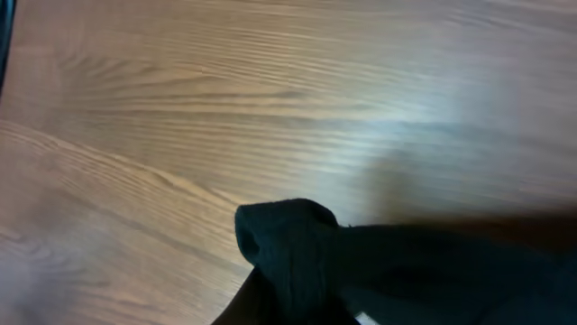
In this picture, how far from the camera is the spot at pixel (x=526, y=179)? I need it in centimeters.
22.8 centimeters.

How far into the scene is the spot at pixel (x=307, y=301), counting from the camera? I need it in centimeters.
6.4 centimeters.

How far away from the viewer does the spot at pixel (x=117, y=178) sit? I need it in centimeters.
37.4 centimeters.

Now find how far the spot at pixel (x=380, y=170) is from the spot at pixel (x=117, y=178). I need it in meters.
0.321 meters.

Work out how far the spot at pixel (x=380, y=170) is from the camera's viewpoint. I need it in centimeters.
26.6 centimeters.

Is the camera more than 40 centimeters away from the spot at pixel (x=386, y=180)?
No.

